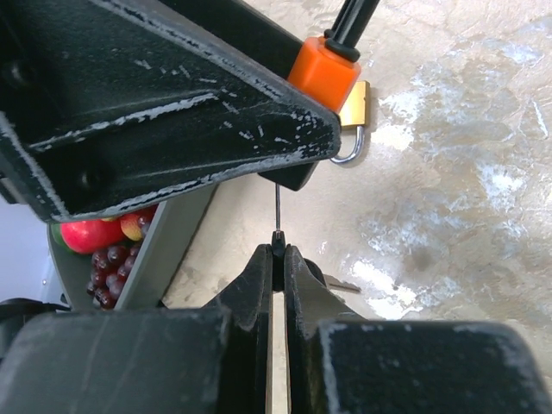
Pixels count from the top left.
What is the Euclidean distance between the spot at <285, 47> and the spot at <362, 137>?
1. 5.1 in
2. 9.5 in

1

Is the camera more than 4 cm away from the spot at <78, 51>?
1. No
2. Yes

2

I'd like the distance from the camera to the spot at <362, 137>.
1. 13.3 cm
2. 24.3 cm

2

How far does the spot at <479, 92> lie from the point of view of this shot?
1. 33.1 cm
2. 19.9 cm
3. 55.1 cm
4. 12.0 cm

2

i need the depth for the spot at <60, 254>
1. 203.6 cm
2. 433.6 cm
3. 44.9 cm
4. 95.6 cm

3

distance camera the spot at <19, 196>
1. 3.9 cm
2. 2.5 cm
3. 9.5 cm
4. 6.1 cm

3

